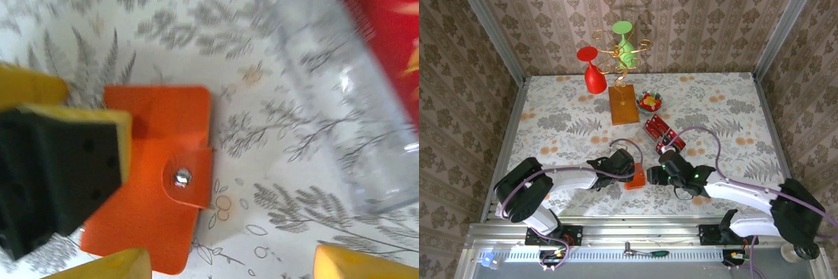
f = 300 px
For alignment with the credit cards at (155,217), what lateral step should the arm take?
Left 1.6 inches

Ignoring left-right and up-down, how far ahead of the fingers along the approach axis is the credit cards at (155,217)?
Approximately 2.4 inches

